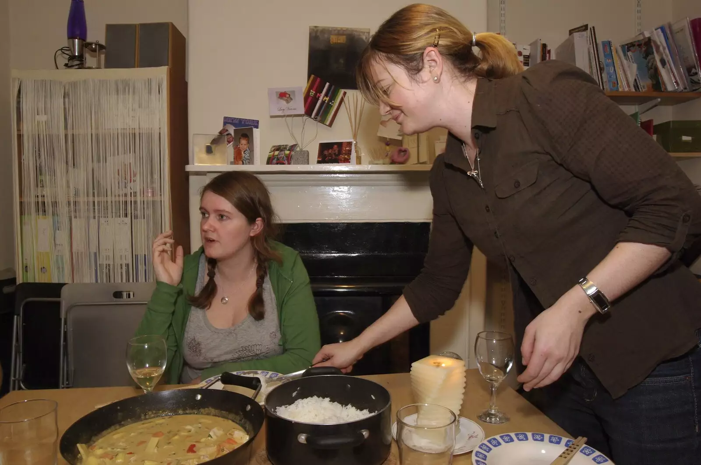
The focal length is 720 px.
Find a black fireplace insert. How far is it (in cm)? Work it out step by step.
Location: (363, 282)
Edges: (335, 223), (404, 370)
Apparent span = √((404 − 335)² + (370 − 223)²) = 162 px
Real span ≈ 69.0 cm
Depth = focal length × real span / apparent span = 720 × 69.0 / 162 = 306.7 cm
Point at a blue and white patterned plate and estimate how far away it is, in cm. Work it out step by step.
Location: (244, 390)
Edges: (198, 384), (281, 383)
Apparent span = √((281 − 198)² + (384 − 383)²) = 83 px
Real span ≈ 20.1 cm
Depth = focal length × real span / apparent span = 720 × 20.1 / 83 = 174.4 cm
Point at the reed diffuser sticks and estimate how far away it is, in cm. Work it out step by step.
Location: (354, 113)
Edges: (353, 94), (356, 148)
Apparent span = √((356 − 353)² + (148 − 94)²) = 54 px
Real span ≈ 22.8 cm
Depth = focal length × real span / apparent span = 720 × 22.8 / 54 = 304.0 cm
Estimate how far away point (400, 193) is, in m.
3.06
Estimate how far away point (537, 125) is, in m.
1.59
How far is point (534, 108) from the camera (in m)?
1.58
